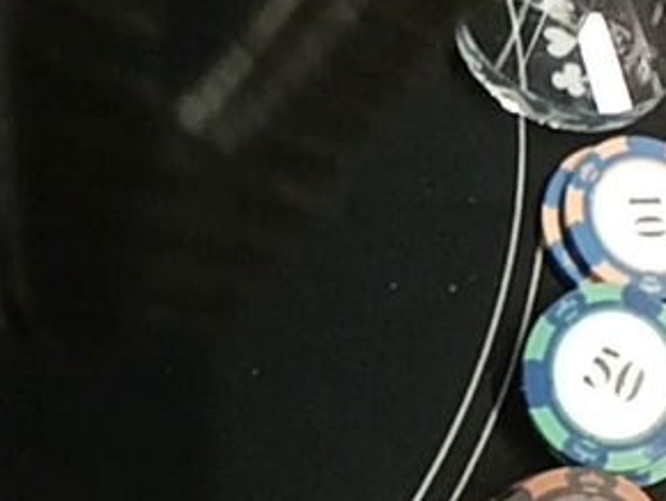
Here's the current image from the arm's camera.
Measured from the camera, the point at (377, 375) is sixteen centimetres away.
Of the point at (584, 417) and the point at (198, 5), the one with the larger depth is the point at (198, 5).
The distance between the lens and the point at (364, 366) is sixteen centimetres.
The depth of the point at (607, 65) is eighteen centimetres.
Straight-line distance, the point at (364, 366) to the point at (198, 5): ten centimetres.
The 3D distance between the point at (584, 417) and the point at (377, 375) comes to four centimetres.
The point at (205, 442) sits sixteen centimetres from the camera.
The distance from the camera to the point at (568, 355) is fifteen centimetres.
